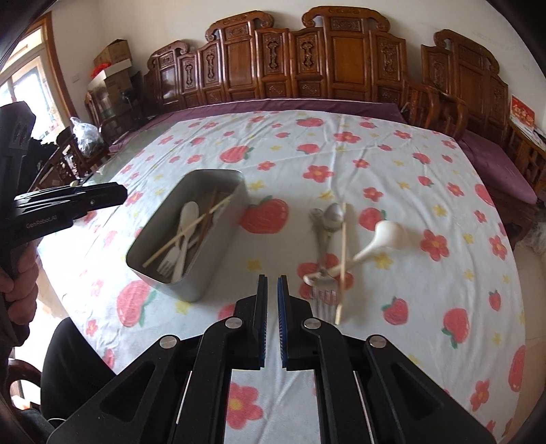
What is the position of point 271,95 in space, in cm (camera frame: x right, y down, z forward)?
(-0.3, -87.3, 116.1)

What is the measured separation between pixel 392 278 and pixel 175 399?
0.850 feet

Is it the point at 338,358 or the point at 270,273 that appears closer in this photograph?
the point at 338,358

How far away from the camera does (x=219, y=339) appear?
69 mm

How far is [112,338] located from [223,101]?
153.9 cm

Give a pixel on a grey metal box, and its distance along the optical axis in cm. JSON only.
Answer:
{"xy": [205, 270], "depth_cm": 24.6}

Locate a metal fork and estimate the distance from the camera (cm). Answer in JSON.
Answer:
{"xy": [322, 295], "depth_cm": 21.8}

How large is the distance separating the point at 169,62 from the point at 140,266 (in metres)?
1.83

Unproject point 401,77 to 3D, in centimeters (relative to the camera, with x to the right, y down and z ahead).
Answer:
(73.5, -86.7, 77.6)

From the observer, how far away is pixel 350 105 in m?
0.92

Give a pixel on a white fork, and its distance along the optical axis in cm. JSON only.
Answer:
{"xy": [169, 261], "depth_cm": 27.7}

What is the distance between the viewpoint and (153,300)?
255 millimetres

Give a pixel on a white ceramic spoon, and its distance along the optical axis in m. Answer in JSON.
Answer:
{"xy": [379, 239], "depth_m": 0.248}

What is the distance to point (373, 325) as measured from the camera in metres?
0.20

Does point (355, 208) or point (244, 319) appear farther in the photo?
point (355, 208)

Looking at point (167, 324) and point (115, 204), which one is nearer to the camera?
point (115, 204)

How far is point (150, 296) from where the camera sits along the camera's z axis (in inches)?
10.23

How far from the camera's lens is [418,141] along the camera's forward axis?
17.19 inches

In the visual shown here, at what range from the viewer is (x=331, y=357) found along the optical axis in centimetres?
6.0

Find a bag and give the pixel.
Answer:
(85, 132)

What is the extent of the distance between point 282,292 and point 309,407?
15.8cm

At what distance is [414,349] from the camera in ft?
0.55

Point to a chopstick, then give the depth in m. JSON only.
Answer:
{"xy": [342, 263], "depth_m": 0.253}
